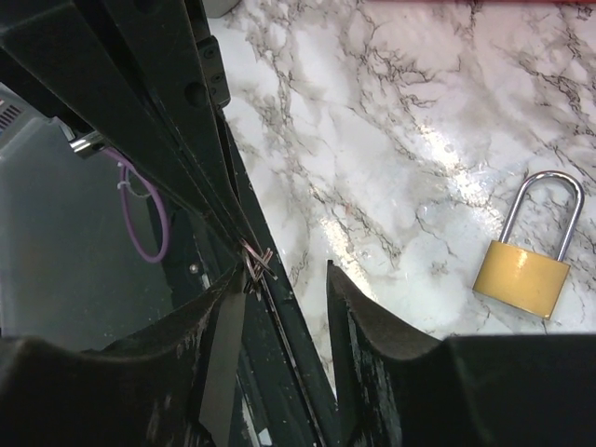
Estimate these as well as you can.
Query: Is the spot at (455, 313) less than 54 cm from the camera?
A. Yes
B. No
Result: A. Yes
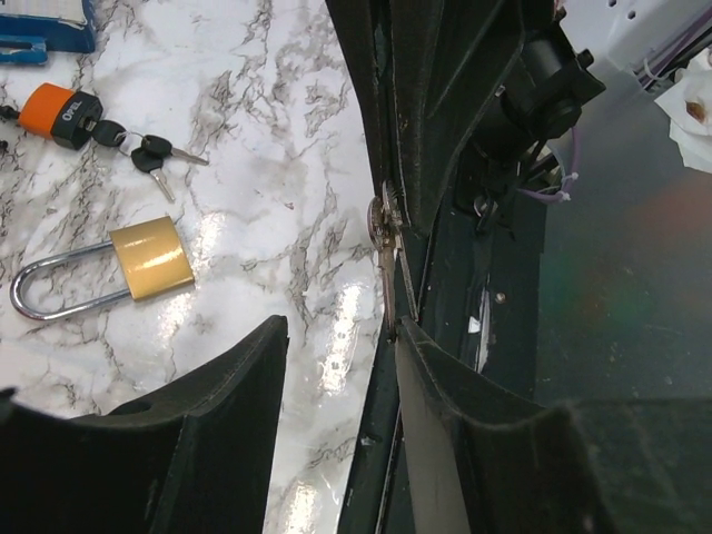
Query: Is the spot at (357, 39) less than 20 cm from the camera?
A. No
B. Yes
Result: B. Yes
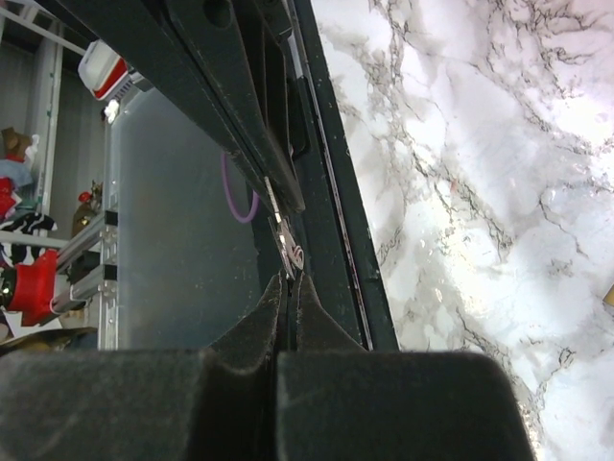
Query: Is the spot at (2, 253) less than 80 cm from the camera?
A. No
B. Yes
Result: A. No
